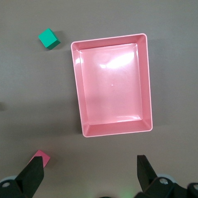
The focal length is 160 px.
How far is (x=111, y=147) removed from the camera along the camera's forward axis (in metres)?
0.663

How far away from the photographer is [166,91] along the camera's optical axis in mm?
616

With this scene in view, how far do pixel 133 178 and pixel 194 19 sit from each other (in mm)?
672

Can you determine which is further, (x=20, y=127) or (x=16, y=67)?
(x=20, y=127)

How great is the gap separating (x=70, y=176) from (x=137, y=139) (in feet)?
1.096

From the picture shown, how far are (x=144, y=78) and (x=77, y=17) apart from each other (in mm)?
332

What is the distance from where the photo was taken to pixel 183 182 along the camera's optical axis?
2.220 ft

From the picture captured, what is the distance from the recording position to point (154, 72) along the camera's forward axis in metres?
0.607

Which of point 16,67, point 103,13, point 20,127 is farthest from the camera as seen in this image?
point 20,127

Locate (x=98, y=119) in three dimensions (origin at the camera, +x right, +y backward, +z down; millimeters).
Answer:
(-2, -647, 83)

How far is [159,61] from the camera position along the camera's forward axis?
0.599m

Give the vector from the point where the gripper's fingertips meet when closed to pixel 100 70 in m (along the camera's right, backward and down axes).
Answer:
(0.013, -0.451, -0.170)

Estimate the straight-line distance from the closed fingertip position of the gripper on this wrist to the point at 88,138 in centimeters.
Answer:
50.9

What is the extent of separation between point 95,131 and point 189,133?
1.260 ft

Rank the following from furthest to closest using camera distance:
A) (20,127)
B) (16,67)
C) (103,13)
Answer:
1. (20,127)
2. (16,67)
3. (103,13)

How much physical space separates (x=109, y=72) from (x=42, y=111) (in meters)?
0.313

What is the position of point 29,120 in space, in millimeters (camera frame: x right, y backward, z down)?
(-287, -659, 89)

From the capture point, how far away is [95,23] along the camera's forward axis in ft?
1.924

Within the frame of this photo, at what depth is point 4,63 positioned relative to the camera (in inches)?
24.53

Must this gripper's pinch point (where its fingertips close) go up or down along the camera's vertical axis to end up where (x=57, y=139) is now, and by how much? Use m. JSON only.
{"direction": "down", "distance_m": 0.109}

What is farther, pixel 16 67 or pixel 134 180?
pixel 134 180

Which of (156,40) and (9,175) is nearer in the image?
(156,40)

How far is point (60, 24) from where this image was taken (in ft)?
1.942

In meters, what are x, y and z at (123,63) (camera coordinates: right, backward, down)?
(0.095, -0.606, -0.137)

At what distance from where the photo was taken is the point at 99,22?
0.586 metres

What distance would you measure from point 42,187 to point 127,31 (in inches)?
29.33

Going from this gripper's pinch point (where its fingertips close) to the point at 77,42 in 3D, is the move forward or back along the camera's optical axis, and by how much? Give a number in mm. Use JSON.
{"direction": "forward", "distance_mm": 345}
